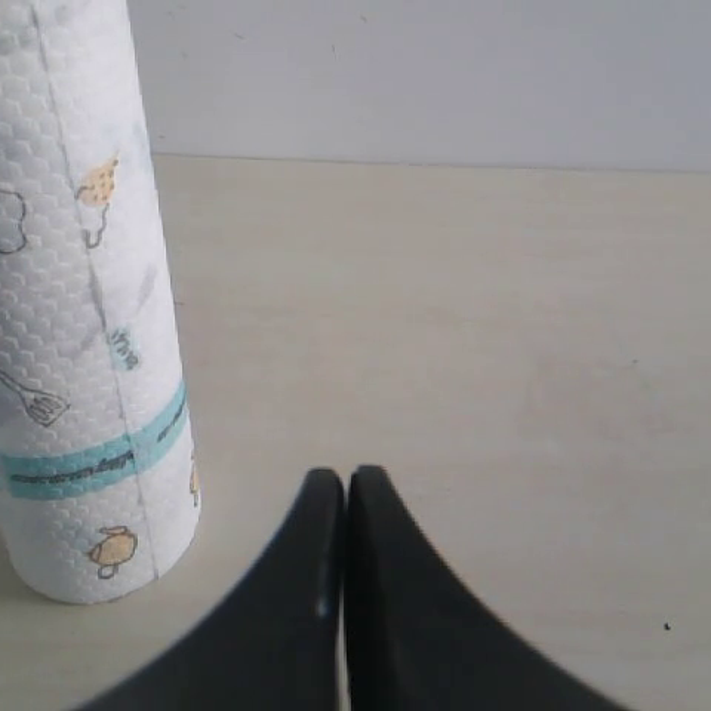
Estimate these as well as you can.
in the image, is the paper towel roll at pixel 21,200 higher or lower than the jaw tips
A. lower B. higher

B

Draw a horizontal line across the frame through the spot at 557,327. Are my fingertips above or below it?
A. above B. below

B

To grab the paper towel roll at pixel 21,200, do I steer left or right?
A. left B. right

A

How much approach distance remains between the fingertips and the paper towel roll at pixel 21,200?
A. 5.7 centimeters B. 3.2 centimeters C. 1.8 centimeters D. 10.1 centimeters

D

